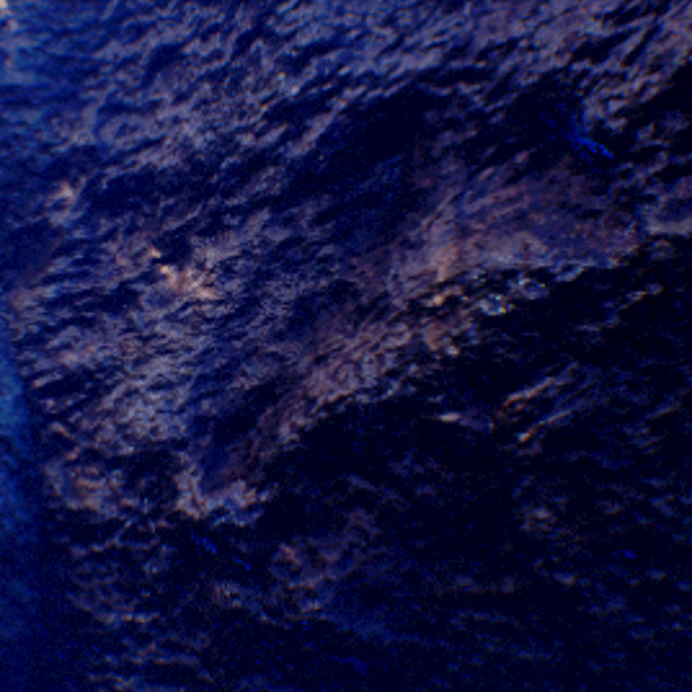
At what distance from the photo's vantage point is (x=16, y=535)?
3.39 metres

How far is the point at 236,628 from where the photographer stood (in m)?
3.12

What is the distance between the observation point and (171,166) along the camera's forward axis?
3.47 m

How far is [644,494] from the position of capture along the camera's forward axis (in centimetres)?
253

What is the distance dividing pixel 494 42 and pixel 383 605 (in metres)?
1.96

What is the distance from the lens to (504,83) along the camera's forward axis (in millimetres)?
2796

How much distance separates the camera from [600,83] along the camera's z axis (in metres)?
2.46

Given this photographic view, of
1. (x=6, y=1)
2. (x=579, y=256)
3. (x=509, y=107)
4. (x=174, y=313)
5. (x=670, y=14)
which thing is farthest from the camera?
(x=6, y=1)

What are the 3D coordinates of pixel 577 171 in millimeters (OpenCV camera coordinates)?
(675, -536, 2625)

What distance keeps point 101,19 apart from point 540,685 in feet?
10.8

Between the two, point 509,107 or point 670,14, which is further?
point 509,107

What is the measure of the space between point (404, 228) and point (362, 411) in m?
0.70

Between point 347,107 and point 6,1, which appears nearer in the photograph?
point 347,107

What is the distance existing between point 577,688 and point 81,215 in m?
2.70

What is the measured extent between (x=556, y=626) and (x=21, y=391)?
7.53ft

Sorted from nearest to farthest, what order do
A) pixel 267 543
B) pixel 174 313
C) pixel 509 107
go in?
1. pixel 509 107
2. pixel 267 543
3. pixel 174 313

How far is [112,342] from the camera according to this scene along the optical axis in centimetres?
349

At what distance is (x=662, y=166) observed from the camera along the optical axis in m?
2.33

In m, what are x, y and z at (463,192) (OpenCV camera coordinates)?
(0.37, -0.52, 2.83)

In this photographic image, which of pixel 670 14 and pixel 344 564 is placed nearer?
pixel 670 14

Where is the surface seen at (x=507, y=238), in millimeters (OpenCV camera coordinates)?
(478, -340, 2668)

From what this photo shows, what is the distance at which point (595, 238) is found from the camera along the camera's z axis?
251cm

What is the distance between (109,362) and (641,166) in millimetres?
2185
